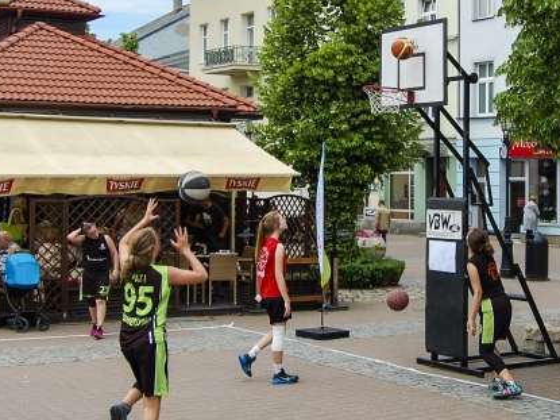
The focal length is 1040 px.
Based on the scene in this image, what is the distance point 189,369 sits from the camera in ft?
39.2

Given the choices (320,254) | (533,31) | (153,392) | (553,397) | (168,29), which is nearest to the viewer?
(153,392)

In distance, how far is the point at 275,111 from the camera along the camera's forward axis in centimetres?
2001

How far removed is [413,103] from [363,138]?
20.5 ft

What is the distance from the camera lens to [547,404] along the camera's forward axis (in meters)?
9.94

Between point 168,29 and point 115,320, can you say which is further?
point 168,29

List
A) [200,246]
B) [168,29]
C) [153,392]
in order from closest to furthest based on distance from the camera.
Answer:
1. [153,392]
2. [200,246]
3. [168,29]

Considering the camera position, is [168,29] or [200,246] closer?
[200,246]

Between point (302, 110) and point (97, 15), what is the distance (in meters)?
6.12

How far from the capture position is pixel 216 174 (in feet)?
56.2

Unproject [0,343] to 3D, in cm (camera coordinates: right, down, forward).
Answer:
(-361, 172, 1392)

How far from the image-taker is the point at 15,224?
1727 cm

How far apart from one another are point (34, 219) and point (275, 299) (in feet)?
21.6

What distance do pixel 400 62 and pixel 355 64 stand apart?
601cm

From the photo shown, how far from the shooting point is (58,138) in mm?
17514

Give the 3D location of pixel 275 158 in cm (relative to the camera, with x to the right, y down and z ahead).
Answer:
(-7, -97, 1950)

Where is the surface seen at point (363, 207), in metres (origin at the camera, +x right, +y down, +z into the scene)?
(1.68, -0.06, 20.73)

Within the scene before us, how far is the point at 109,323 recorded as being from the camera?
16.1m

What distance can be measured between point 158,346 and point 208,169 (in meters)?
10.1

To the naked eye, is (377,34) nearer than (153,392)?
No

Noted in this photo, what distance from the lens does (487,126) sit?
3722 centimetres

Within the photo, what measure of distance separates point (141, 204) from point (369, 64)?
17.0 ft

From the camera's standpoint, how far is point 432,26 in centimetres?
1248
